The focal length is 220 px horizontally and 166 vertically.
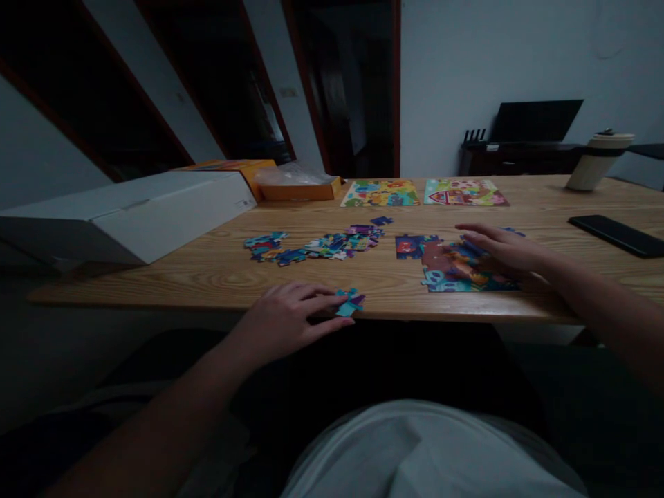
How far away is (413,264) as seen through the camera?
364mm

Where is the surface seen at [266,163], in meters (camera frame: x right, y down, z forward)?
(-0.199, -0.363, 0.756)

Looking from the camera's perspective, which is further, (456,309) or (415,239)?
(415,239)

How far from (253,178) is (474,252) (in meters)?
0.67

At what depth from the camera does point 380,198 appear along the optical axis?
65.9 cm

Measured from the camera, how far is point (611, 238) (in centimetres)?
32.0

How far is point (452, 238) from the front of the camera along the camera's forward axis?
16.04 inches

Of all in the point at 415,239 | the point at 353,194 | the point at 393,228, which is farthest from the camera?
the point at 353,194

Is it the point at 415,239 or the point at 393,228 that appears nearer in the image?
the point at 415,239

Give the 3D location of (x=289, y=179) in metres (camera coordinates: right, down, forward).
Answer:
(-0.109, -0.252, 0.631)

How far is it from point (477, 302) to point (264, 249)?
0.40 m

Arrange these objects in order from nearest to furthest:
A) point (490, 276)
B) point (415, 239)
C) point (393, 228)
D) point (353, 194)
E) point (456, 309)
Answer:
point (456, 309) → point (490, 276) → point (415, 239) → point (393, 228) → point (353, 194)

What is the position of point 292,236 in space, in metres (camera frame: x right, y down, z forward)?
(-0.082, -0.038, 0.517)

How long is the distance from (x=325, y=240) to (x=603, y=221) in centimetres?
61.0

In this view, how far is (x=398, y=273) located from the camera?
1.150 feet

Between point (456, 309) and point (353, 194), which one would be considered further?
point (353, 194)

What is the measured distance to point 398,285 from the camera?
1.074 ft

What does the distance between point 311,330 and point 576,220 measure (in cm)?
60.5

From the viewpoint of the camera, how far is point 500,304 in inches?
10.11

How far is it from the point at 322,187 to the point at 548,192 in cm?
69.4

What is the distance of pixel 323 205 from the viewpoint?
2.172 ft

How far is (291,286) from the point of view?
30.7cm

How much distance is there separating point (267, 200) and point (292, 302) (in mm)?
604
